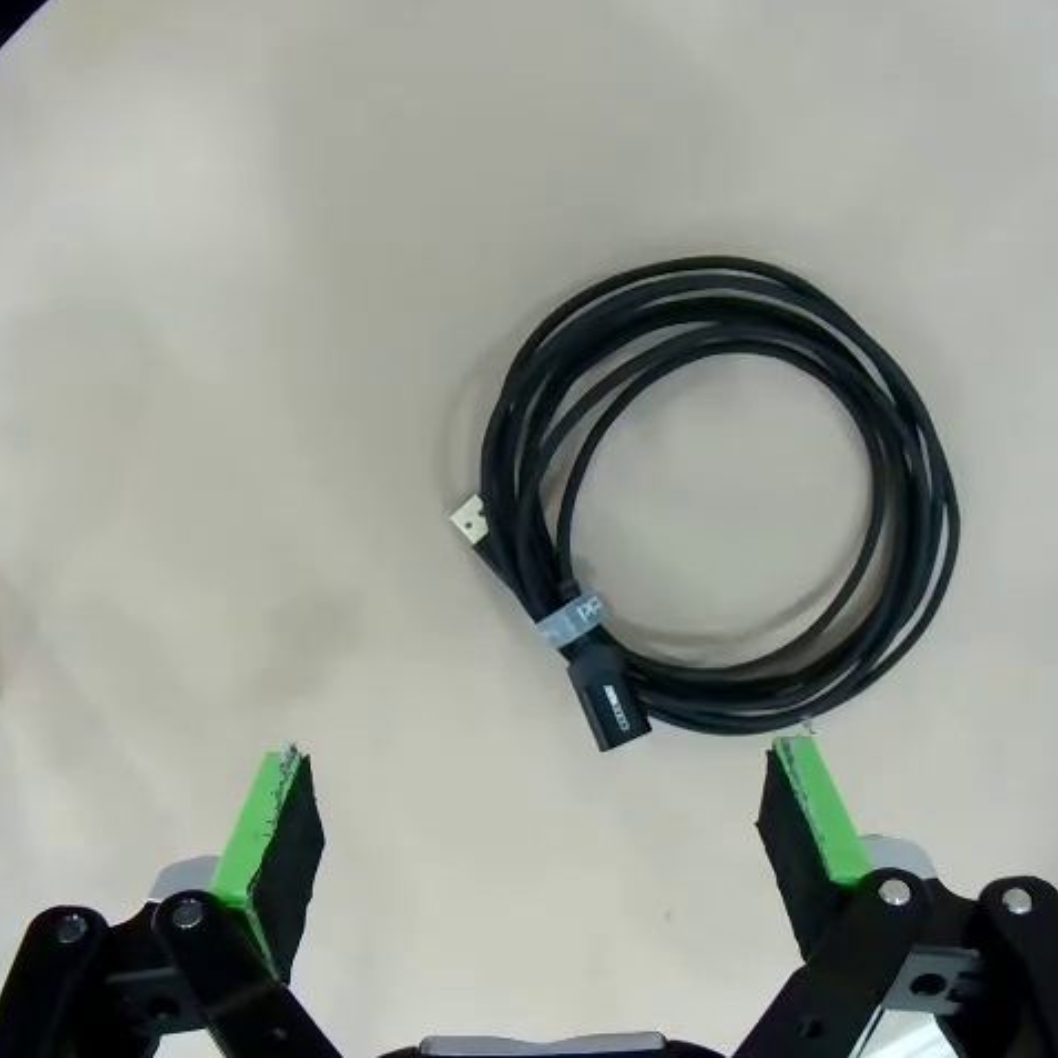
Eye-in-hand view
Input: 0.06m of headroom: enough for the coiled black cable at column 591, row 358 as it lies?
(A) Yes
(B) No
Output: (A) Yes
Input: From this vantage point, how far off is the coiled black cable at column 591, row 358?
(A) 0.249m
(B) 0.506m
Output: (A) 0.249m
